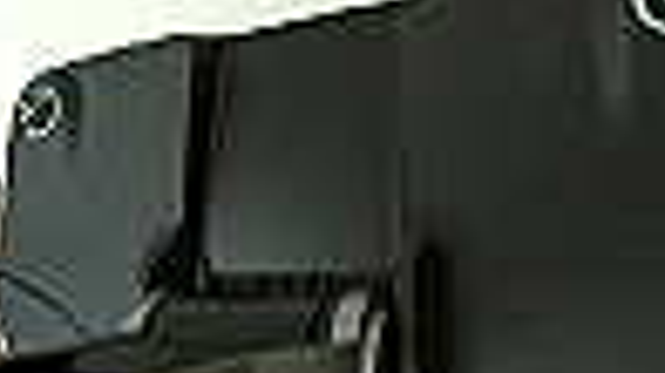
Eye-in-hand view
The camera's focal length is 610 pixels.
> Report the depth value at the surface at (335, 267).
Approximately 48.0 cm
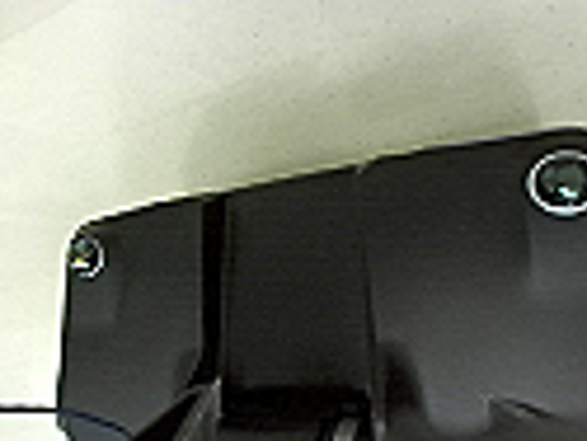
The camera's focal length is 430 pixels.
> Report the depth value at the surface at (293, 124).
Approximately 77.8 cm
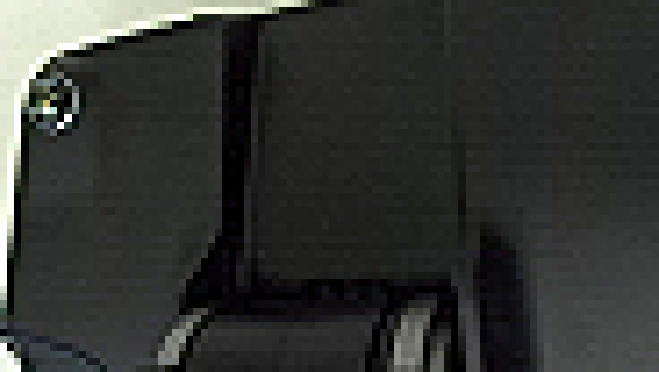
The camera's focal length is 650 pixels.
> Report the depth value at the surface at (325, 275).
Approximately 49.2 cm
